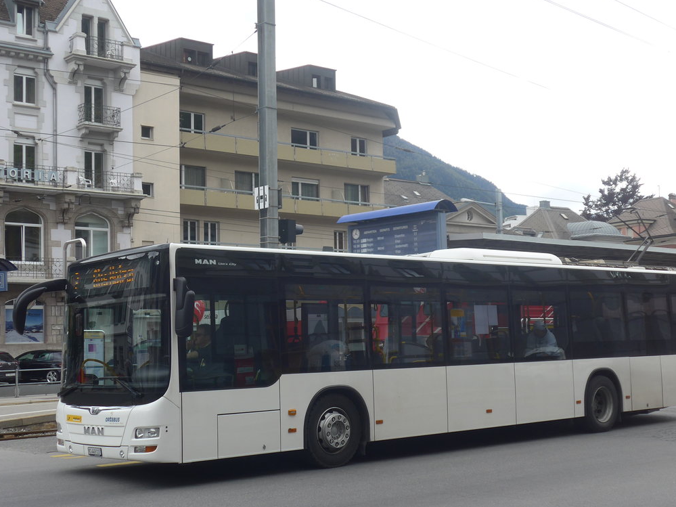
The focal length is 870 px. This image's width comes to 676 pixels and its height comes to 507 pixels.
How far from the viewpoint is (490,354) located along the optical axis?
12.9 meters

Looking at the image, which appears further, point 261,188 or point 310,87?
point 310,87

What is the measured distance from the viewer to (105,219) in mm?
44219

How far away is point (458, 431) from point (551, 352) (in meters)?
2.09

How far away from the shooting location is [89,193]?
141 ft

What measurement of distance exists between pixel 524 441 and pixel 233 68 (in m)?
43.7

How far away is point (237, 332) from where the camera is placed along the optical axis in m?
10.1

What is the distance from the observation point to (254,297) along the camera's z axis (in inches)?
406

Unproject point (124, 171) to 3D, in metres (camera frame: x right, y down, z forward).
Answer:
(-10.95, -4.20, 45.05)

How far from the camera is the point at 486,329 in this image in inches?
507

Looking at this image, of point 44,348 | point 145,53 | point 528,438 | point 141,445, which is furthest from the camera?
point 145,53

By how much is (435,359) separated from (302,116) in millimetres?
42365

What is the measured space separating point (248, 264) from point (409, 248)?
10.2m

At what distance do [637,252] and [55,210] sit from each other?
27.5 metres

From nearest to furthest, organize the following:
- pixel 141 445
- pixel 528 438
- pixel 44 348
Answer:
1. pixel 141 445
2. pixel 528 438
3. pixel 44 348

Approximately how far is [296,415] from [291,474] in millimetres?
715

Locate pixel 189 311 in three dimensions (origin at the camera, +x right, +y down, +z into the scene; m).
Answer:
(-1.58, 0.61, 9.28)

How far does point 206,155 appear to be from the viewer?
49.0 m

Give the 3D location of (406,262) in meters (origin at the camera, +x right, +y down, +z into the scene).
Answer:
(0.94, 0.13, 12.04)

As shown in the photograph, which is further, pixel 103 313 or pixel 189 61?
pixel 189 61

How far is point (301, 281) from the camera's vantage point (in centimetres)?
1078

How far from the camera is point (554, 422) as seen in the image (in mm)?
15806

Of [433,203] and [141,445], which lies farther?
[433,203]
